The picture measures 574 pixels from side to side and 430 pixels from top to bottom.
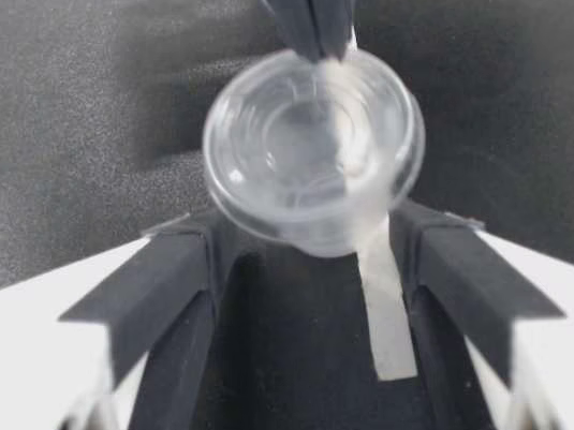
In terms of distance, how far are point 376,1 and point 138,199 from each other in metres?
0.085

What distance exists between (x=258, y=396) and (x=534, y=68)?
0.105 metres

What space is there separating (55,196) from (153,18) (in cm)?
6.1

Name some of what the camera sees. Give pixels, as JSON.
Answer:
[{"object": "cup", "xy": [311, 150]}]

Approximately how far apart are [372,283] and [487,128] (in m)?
0.048

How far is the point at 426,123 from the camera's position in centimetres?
17.0

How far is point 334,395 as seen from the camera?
144mm

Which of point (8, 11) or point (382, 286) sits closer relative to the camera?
point (382, 286)

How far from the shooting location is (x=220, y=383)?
15.1 centimetres

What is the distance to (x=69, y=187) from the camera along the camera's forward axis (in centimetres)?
18.1

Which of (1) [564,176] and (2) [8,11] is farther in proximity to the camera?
(2) [8,11]

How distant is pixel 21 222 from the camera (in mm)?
180

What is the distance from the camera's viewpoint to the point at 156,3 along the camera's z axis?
205 millimetres

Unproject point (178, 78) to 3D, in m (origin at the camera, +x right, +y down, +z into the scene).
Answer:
(-0.030, -0.038, 0.190)

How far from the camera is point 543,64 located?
17.0 centimetres

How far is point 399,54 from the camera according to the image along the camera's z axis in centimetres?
18.1

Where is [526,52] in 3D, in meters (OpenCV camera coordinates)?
(0.061, -0.041, 0.172)
